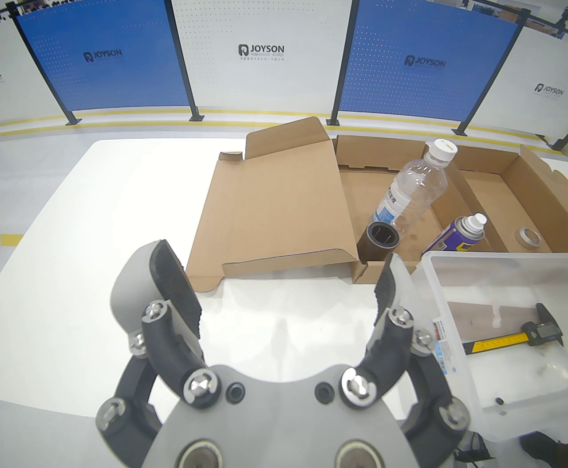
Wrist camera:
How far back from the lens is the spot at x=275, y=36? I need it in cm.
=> roughly 172.7 centimetres
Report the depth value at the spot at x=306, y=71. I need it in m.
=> roughly 1.943 metres
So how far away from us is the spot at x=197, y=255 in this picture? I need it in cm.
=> roughly 36.0 centimetres
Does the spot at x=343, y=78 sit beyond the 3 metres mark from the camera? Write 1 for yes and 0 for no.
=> 0
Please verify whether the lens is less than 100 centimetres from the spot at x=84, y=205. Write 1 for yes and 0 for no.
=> 1
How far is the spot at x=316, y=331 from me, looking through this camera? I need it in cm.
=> roughly 30.2 centimetres
